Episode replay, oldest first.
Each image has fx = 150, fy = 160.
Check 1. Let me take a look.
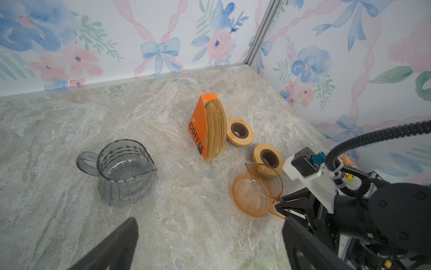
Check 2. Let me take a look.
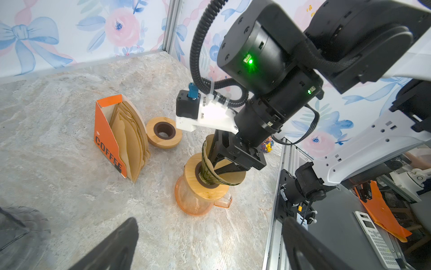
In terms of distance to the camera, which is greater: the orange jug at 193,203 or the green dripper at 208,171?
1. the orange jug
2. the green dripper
1
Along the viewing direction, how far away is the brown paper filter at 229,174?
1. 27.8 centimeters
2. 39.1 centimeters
1
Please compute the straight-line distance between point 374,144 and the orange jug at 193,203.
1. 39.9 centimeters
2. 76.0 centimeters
1
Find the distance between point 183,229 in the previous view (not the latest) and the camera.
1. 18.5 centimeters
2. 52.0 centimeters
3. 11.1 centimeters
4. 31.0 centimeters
4
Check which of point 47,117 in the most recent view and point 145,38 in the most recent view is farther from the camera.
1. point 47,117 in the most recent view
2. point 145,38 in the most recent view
2
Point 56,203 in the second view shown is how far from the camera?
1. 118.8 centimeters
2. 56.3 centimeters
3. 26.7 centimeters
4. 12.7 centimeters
3
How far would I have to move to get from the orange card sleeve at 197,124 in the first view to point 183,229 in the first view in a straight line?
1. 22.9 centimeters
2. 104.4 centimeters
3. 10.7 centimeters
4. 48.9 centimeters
1
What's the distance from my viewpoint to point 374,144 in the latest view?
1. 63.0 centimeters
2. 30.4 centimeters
2
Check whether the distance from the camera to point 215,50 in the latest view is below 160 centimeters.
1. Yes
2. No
1
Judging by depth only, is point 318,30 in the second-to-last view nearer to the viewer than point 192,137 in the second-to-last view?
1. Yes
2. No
2
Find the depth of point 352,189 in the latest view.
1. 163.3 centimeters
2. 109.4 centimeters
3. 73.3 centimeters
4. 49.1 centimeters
3
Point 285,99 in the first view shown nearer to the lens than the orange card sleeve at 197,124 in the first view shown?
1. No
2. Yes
1
